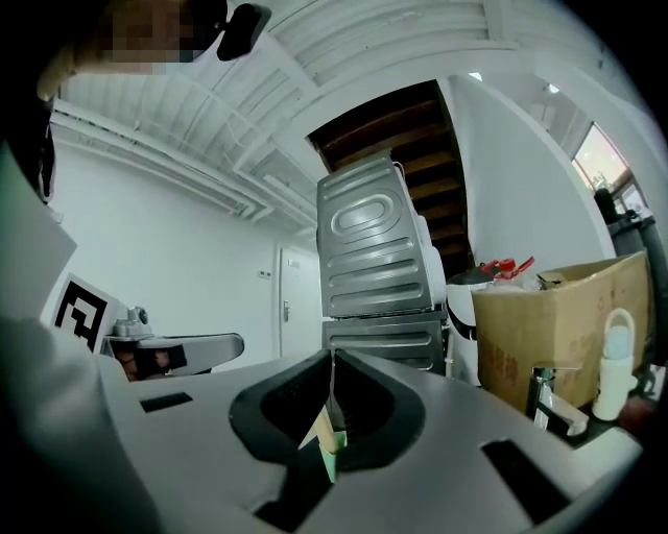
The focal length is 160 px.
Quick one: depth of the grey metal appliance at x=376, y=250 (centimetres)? Close to 64.0 cm.
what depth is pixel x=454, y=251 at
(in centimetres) The camera is 178.8 cm from pixel x=454, y=251.
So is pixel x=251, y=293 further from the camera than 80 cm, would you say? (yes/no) yes
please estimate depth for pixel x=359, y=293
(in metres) Depth: 0.642 m.
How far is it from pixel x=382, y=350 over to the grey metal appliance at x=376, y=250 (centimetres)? 39.9 cm or so.
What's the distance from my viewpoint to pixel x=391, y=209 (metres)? Its depth is about 0.638 m.
